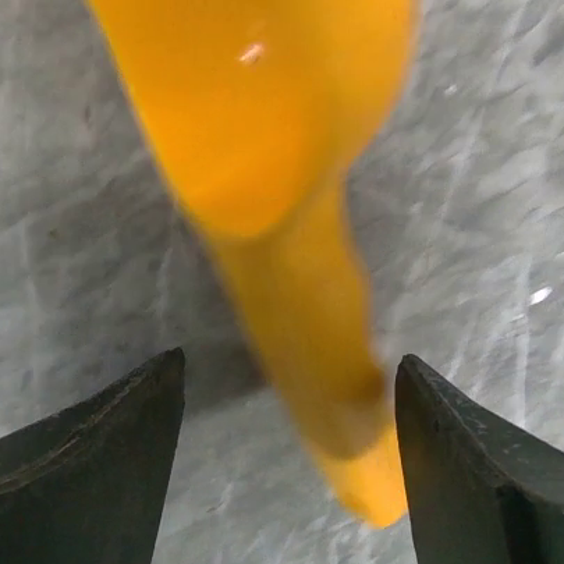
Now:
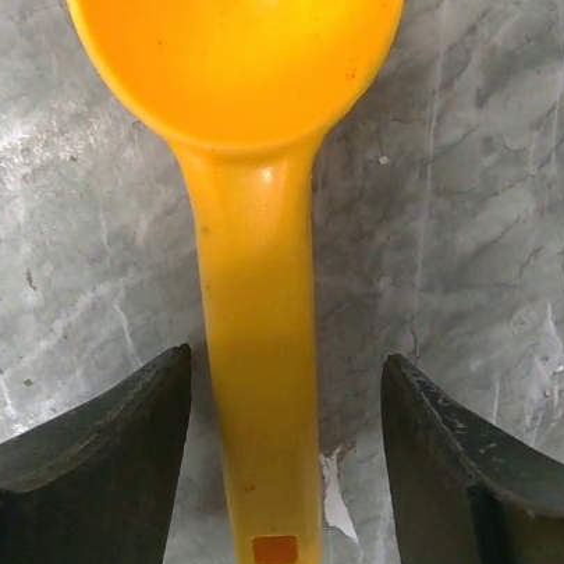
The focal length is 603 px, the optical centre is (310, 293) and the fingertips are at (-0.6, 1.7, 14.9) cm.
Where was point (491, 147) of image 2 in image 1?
[530, 106]
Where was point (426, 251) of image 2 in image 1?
[457, 187]
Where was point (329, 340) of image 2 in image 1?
[361, 249]
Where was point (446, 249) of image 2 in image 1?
[472, 189]
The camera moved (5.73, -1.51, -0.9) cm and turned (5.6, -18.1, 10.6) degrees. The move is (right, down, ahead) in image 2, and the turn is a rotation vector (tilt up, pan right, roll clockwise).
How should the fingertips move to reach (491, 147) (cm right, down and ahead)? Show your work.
In image 1: (530, 106)
Lens distortion: small
Corrected for the turn = (530, 106) rotated by (-5.6, 18.1, -10.6) degrees = (728, 81)
Shift in x = 728 - 491 = 237 px
Pixels from centre = 728 - 310 = 418 px
Depth = (focal length * move right - pixels from centre * move ahead) / shift = (603 * 5.73 - 418 * (-0.9)) / 237 = (3455.19 - (-376.2)) / 237 = 3831.39 / 237 = 16.2 cm
Right of the camera = (x - centre x) * depth / focal length = (491 - 310) * 16.2 / 603 = 4.9 cm
Down from the camera = (y - centre y) * depth / focal length = (147 - 293) * 16.2 / 603 = -3.9 cm
From the fingertips = (right, down, depth) - fingertips = (4.9, -3.9, 16.2) - (-0.6, 1.7, 14.9) = (5.5, -5.6, 1.3) cm
Between the fingers? no
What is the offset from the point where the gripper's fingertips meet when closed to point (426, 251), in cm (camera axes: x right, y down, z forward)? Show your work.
In image 1: (457, 187)
Lens distortion: small
Corrected for the turn = (457, 187) rotated by (-5.6, 18.1, -10.6) degrees = (658, 190)
Shift in x = 658 - 426 = 232 px
Pixels from centre = 658 - 310 = 348 px
Depth = (focal length * move right - pixels from centre * move ahead) / shift = (603 * 5.73 - 348 * (-0.9)) / 232 = (3455.19 - (-313.2)) / 232 = 3768.39 / 232 = 16.2 cm
Right of the camera = (x - centre x) * depth / focal length = (426 - 310) * 16.2 / 603 = 3.1 cm
Down from the camera = (y - centre y) * depth / focal length = (251 - 293) * 16.2 / 603 = -1.1 cm
From the fingertips = (right, down, depth) - fingertips = (3.1, -1.1, 16.2) - (-0.6, 1.7, 14.9) = (3.7, -2.8, 1.3) cm
Between the fingers? no
